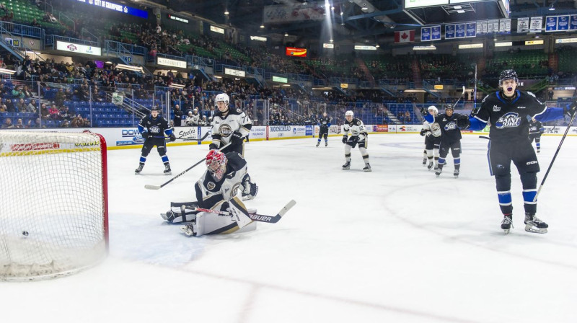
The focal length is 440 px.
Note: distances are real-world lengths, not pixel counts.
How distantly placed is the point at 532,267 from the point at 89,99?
43.3ft

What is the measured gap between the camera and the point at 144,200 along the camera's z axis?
5.94 metres

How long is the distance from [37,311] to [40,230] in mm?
1969

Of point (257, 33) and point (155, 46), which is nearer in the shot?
point (155, 46)

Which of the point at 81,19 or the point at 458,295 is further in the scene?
the point at 81,19

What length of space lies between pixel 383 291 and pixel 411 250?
3.33 ft

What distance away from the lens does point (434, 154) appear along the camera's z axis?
9.26 m

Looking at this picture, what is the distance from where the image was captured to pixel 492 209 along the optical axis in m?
5.46

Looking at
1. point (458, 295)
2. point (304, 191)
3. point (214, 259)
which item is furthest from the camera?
point (304, 191)

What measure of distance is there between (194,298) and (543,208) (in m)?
4.69

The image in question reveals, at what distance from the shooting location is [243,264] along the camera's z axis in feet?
10.8

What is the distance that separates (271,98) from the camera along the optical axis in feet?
90.4

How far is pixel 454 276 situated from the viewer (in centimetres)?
308

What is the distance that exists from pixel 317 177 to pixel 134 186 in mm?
3335

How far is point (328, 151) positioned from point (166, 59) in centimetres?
1359

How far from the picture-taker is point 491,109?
4.28 meters

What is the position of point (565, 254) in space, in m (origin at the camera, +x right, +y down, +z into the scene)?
(2.23, 0.75, 3.58)

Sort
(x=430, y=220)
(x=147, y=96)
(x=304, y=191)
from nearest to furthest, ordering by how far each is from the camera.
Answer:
(x=430, y=220)
(x=304, y=191)
(x=147, y=96)

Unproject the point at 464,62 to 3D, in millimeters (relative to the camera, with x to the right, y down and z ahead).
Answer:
(15701, -8866, 39750)

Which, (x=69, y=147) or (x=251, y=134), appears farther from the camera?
(x=251, y=134)

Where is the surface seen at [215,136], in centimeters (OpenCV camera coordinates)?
(-105, -36, 636)

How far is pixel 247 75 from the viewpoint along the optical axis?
31.1m

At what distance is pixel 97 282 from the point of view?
290 cm
